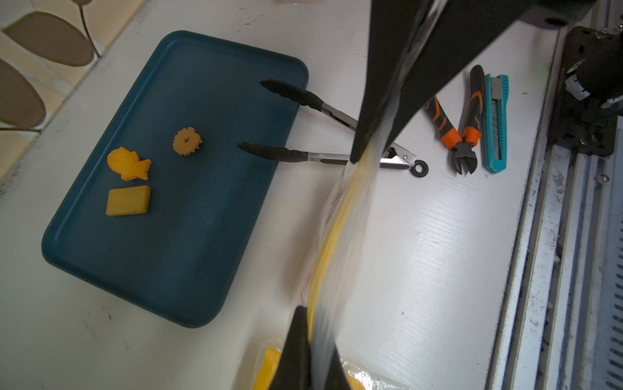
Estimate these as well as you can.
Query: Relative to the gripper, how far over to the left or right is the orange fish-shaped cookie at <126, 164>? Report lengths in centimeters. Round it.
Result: Should be 26 cm to the left.
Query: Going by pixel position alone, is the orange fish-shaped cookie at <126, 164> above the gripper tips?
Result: Yes.
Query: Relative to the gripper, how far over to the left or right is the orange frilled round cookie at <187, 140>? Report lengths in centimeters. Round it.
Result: Should be 18 cm to the left.
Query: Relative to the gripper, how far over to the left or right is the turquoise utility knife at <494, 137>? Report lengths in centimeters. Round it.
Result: Should be 25 cm to the right.
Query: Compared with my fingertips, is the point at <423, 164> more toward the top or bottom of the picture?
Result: The point at <423, 164> is closer to the top edge than the fingertips.
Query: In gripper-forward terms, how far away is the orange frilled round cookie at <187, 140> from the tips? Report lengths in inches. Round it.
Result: I'd say 10 in.
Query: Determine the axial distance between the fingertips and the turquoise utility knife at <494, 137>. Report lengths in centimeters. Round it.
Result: Close to 24 cm.
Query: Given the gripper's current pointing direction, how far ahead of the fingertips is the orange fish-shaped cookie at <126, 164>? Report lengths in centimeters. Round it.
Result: About 23 cm, forward only.
